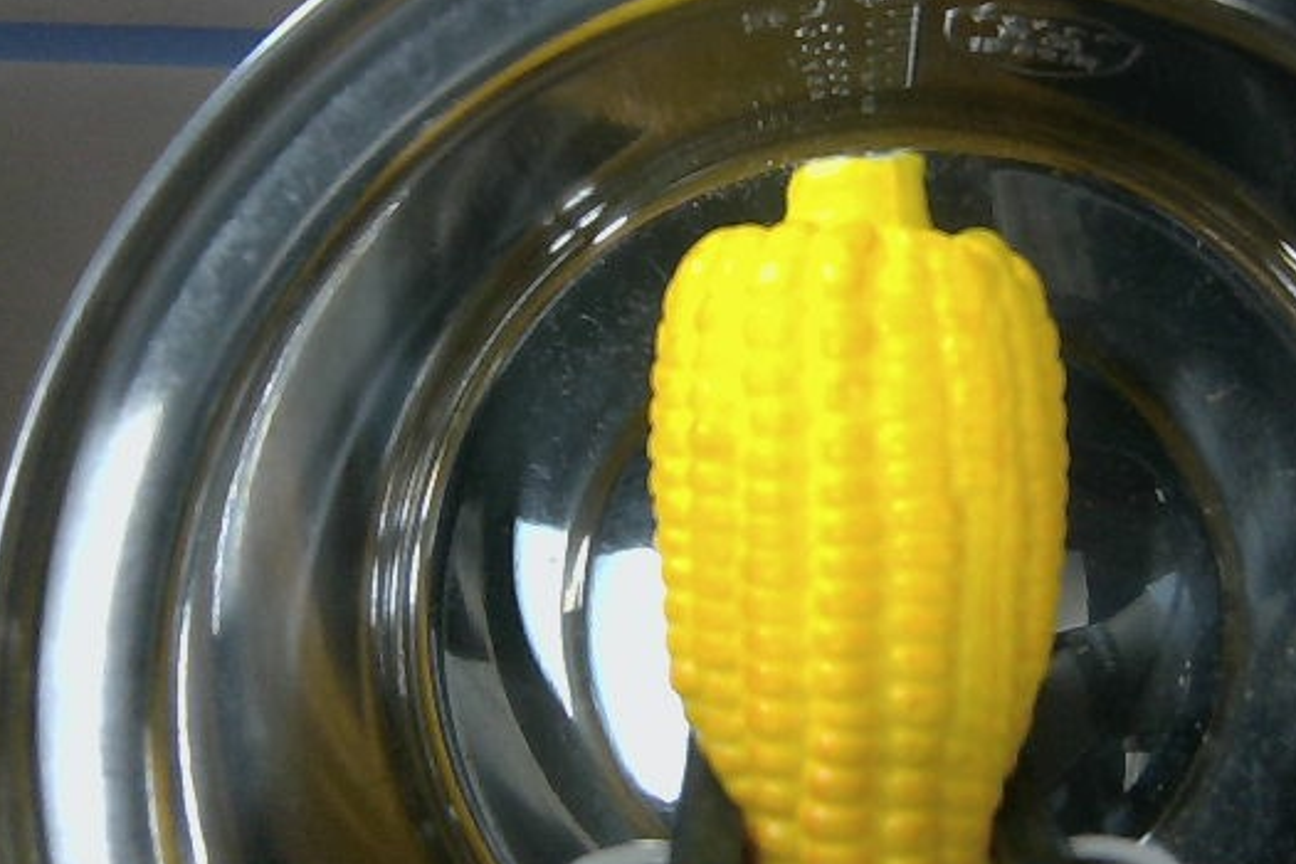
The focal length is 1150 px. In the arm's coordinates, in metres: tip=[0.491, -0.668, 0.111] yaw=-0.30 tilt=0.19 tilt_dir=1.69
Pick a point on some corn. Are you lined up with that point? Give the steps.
Corn: pixel (862, 438)
Going straight down, the gripper lands at: (850, 794)
Offset right in the image ~ 0.004 m
Offset up in the image ~ 0.049 m
Image right, in the arm's axes = (cos(yaw), sin(yaw)) = (cos(-0.30), sin(-0.30)) = (0.955, -0.296)
Image up, in the arm's axes = (-sin(yaw), cos(yaw)) = (0.296, 0.955)
Move = offset right * image right + offset up * image up = 0.004 * (0.955, -0.296) + 0.049 * (0.296, 0.955) = (0.018, 0.046) m
New position = tip + move = (0.491, -0.668) + (0.018, 0.046) = (0.509, -0.622) m
Distance to move = sqrt(0.018**2 + 0.046**2) = 0.049 m
Lined up (within 0.02 m)? 0.049 >= 0.02, so no
